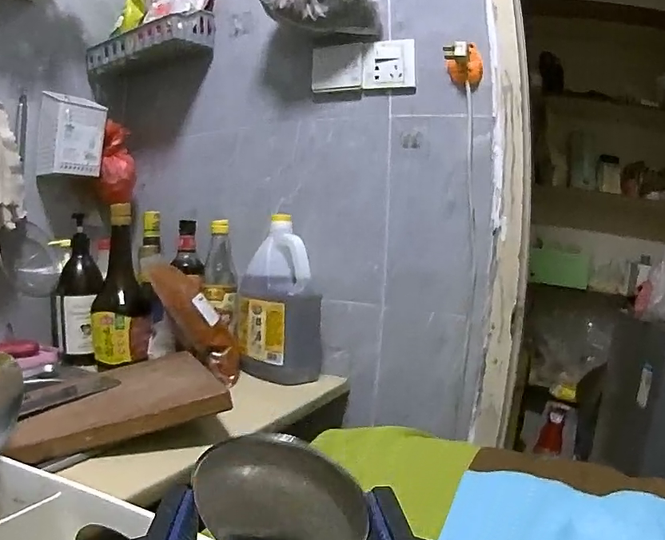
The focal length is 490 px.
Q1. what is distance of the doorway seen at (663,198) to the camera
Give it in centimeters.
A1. 161.2 cm

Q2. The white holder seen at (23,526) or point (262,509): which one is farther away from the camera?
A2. The white holder seen at (23,526)

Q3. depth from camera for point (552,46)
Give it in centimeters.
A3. 178.8 cm

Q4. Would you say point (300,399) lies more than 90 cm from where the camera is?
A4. No

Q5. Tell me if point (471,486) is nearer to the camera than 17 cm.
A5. No

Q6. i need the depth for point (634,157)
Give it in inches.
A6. 66.1 in

